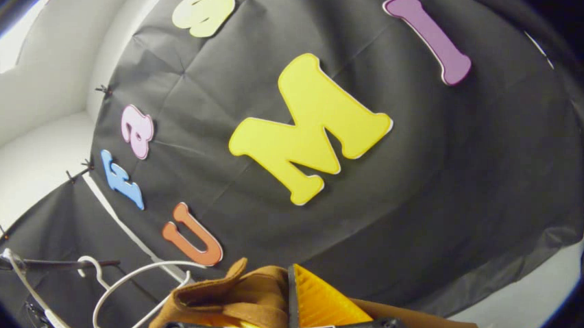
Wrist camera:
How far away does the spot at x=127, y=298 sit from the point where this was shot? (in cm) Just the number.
60.5
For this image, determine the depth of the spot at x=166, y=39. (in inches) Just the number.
22.1
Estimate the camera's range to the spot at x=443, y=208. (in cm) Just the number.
52.6
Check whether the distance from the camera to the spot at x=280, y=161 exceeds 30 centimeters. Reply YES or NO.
YES
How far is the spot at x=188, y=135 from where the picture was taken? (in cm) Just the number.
63.3
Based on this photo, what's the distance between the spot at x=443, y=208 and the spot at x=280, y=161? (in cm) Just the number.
50.3
